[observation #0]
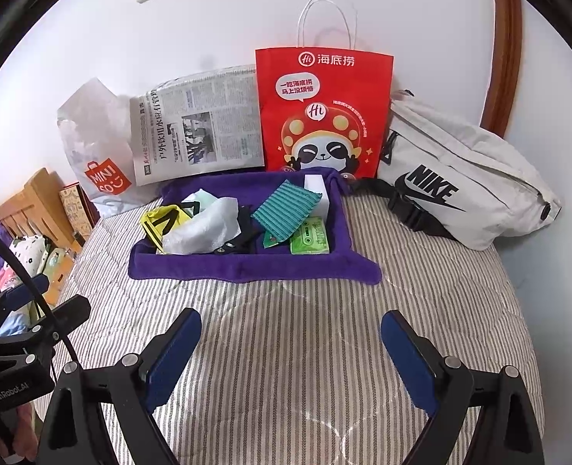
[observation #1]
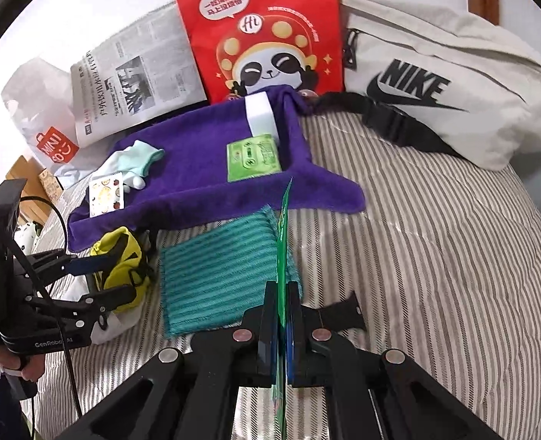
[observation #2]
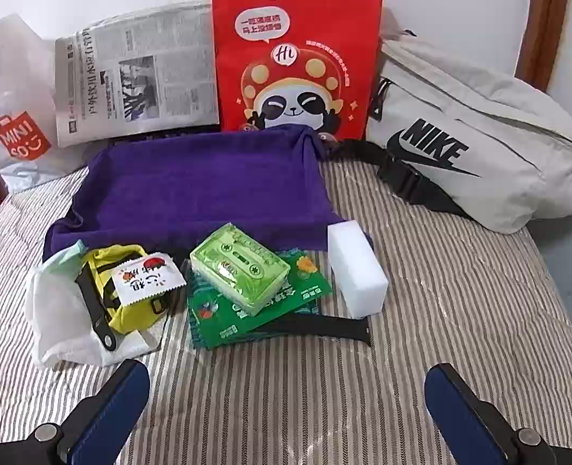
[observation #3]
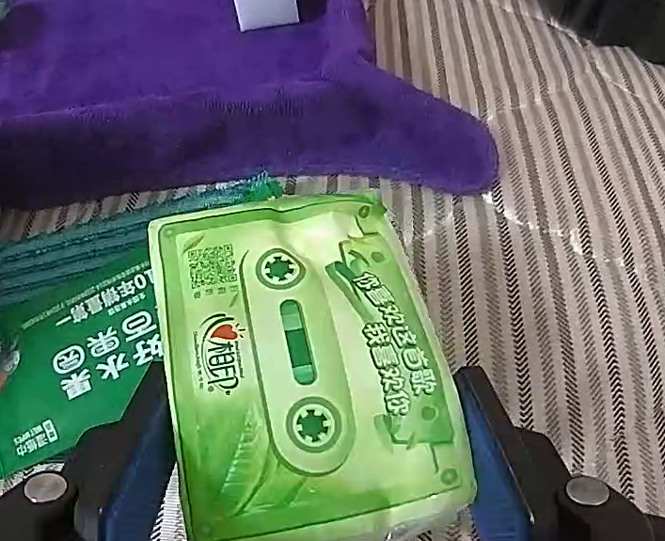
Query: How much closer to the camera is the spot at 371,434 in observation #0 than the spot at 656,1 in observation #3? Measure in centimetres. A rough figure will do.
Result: 6 centimeters
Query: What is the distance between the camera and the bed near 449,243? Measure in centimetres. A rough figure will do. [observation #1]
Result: 17 centimeters
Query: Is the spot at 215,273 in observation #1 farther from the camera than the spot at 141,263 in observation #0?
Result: no
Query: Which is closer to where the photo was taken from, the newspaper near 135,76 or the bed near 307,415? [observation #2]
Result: the bed
